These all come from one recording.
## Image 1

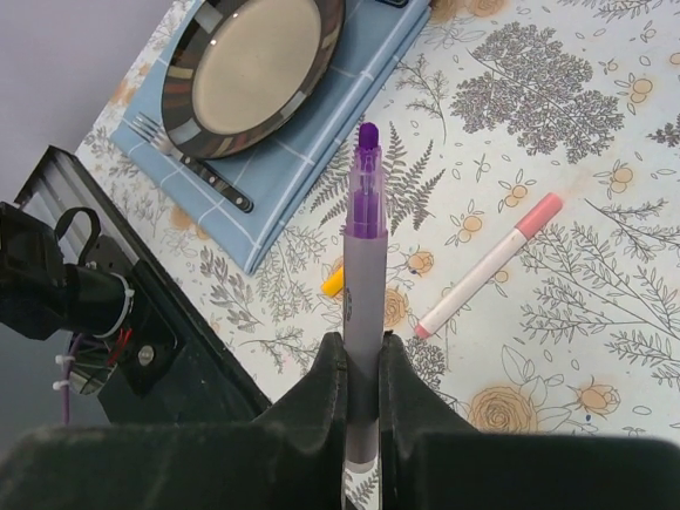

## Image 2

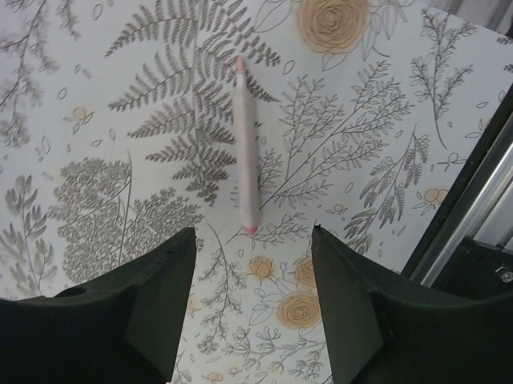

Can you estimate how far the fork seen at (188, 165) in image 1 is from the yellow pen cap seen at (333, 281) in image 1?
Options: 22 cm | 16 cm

22 cm

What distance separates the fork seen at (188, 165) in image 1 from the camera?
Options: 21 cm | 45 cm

45 cm

